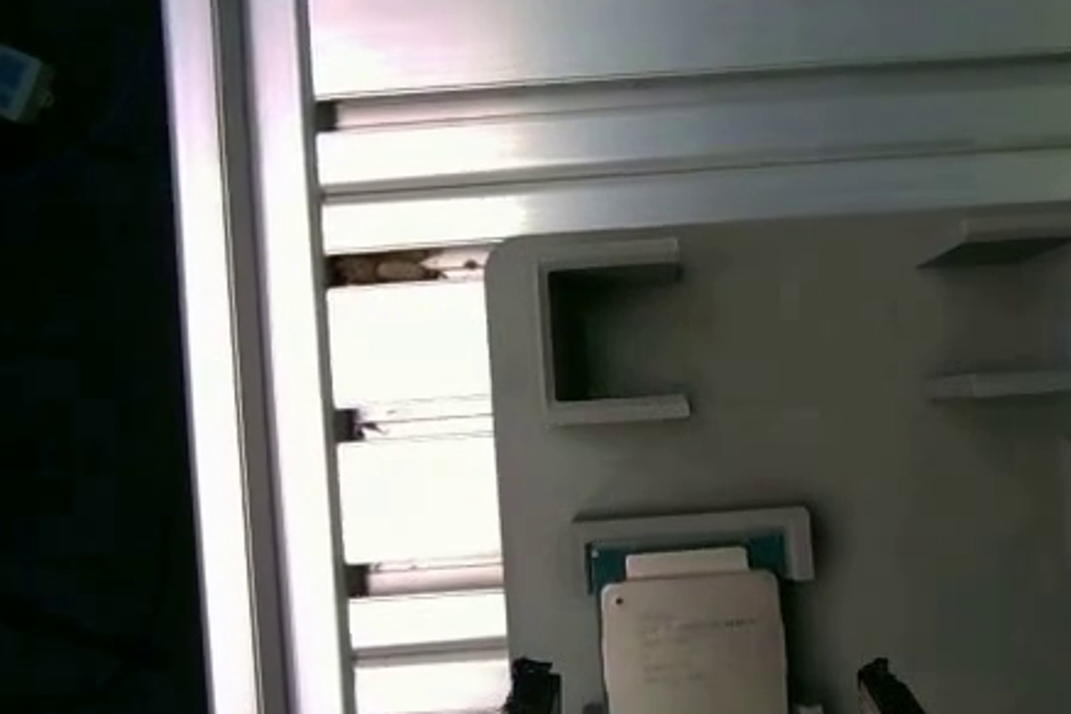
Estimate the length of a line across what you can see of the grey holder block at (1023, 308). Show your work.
Physical size ≈ 3.8 cm
Endpoints: (1016, 217), (1030, 393)
Size in the image = sqrt((1030 - 1016)^2 + (393 - 217)^2) = 177 px
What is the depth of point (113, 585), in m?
1.071
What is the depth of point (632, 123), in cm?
25.0
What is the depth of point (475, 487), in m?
0.248
